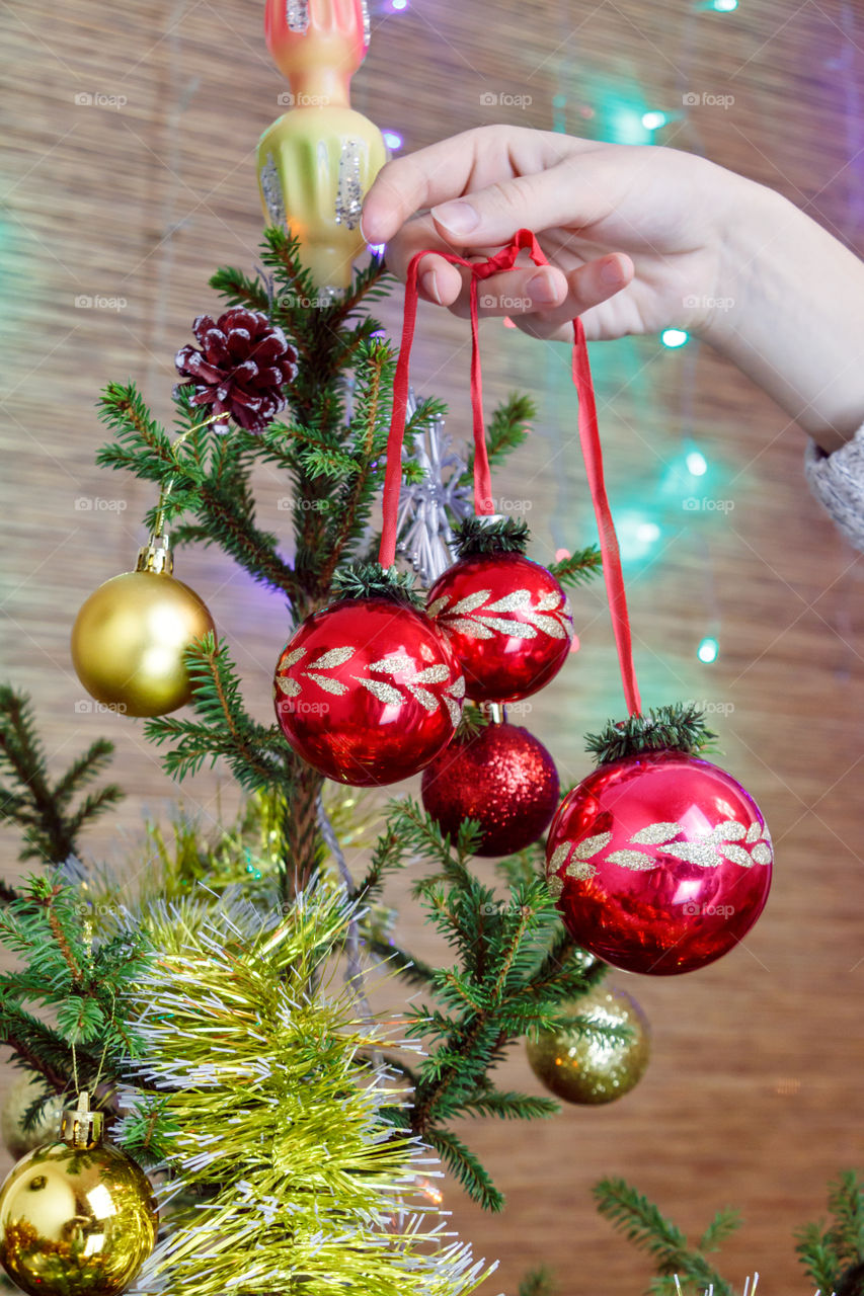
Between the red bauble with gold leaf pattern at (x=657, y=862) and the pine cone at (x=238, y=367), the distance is 20.1 cm.
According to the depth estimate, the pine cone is 49.7 cm from the camera.
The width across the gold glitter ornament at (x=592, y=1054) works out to 4.0 cm.
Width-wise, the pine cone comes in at 3.9 cm.
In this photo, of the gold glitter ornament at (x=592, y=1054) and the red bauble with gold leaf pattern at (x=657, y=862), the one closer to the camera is the red bauble with gold leaf pattern.
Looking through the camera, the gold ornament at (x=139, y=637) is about 50.4 cm away.
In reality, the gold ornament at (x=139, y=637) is 4.4 cm wide.
